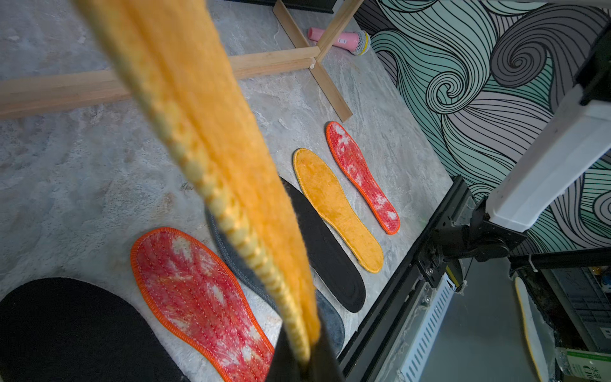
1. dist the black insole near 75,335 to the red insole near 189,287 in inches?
3.4 inches
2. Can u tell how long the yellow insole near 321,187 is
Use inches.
9.4 inches
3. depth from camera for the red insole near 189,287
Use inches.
8.9 inches
